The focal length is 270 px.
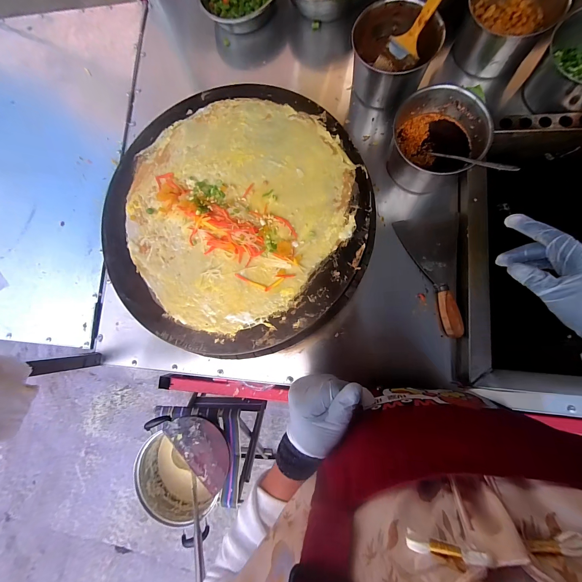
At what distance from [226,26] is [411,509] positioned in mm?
843

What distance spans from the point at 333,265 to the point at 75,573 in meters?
2.223

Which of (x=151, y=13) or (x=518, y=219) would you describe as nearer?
(x=518, y=219)

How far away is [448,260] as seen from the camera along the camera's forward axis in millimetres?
483

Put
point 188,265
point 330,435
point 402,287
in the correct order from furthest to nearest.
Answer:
point 402,287 → point 188,265 → point 330,435

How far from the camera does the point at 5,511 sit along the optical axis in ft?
5.124

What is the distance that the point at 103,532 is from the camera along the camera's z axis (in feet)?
4.783

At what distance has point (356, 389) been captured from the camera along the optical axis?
27.7 cm

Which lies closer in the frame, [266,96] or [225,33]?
[266,96]

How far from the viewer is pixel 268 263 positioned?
41.3cm

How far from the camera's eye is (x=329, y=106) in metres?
0.539

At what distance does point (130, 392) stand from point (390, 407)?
164.0 cm

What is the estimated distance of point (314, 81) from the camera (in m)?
0.651

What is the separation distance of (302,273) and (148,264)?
0.825 ft

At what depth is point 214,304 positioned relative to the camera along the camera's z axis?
1.384 feet

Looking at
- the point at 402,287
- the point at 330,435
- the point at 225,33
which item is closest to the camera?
the point at 330,435

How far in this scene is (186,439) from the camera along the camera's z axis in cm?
77.4

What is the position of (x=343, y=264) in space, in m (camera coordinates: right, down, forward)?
(0.076, -0.038, 0.397)

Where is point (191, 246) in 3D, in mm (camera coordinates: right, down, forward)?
(-159, -71, 438)

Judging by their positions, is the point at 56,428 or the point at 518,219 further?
the point at 56,428

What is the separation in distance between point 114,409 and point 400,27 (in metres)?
1.929

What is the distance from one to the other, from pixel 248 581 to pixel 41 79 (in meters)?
0.991

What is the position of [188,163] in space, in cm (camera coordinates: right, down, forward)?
(-16.8, -20.9, 45.1)
